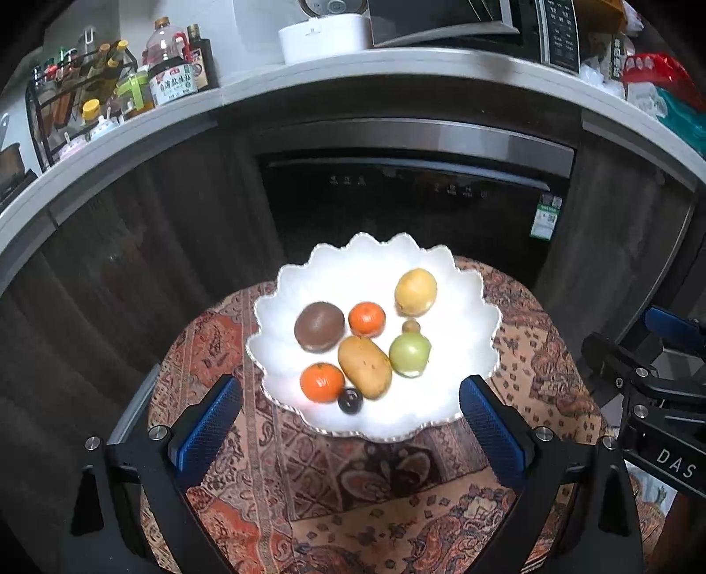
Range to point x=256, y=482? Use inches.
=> About 9 inches.
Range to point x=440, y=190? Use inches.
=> About 16 inches.
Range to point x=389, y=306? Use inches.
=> About 15 inches.
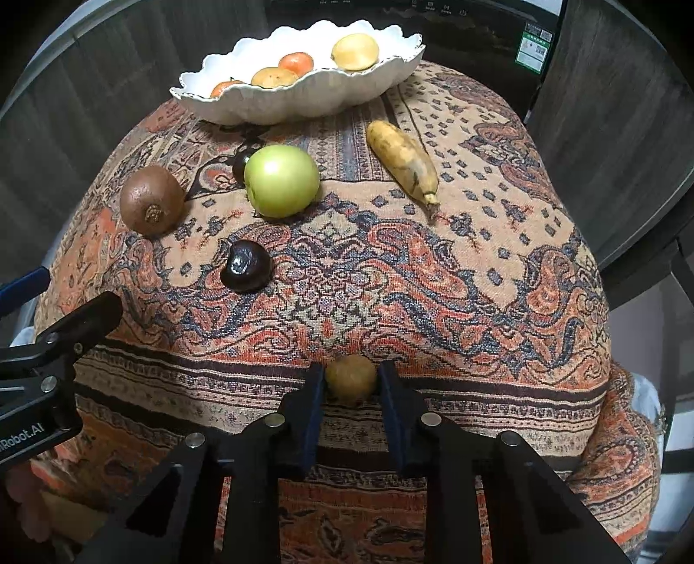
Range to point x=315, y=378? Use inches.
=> About 4 inches.
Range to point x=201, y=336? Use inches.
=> About 5 inches.
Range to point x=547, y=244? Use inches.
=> About 6 inches.
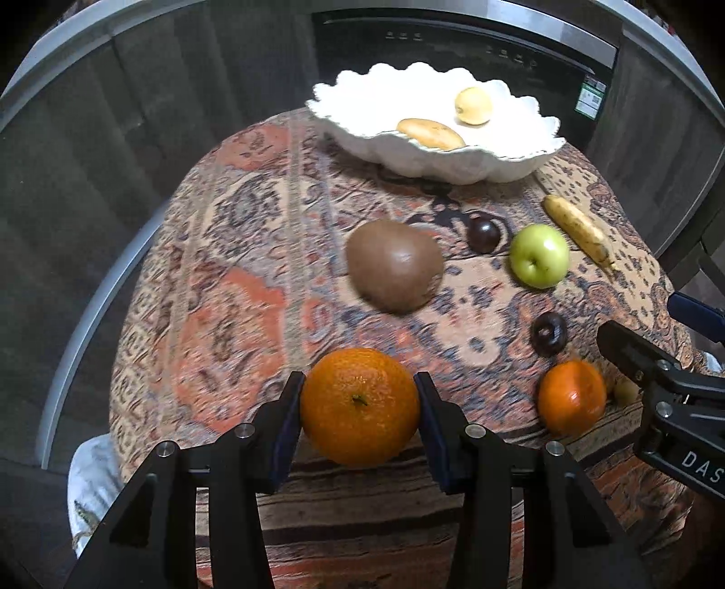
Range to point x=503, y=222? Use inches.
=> About 9 inches.
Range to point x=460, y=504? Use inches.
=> About 5 inches.
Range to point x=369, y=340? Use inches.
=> About 7 inches.
